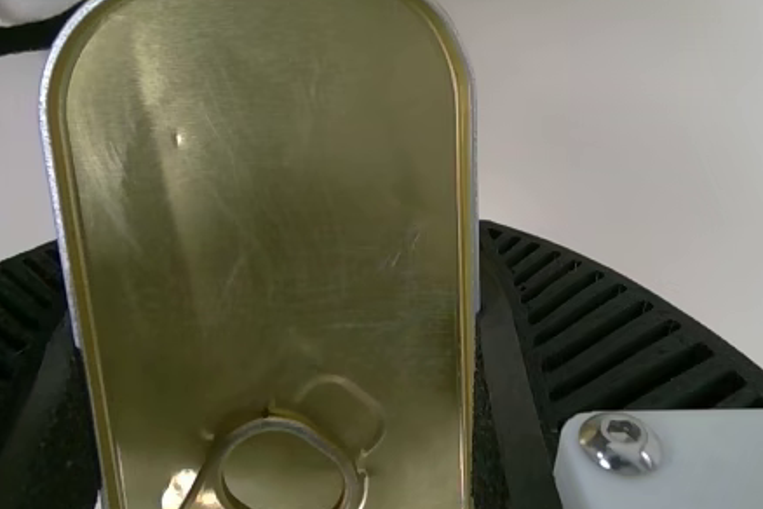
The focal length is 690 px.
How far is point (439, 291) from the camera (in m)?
0.093
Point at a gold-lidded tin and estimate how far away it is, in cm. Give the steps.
Location: (258, 128)
Edges: (70, 290), (474, 290)
Size in pixels = 474 − 70 = 404 px
Physical size ≈ 5.3 cm
Depth = focal length × physical size / size in pixels = 690 × 5.3 / 404 = 9.1 cm
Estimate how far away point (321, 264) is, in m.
0.091
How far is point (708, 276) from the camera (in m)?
0.274
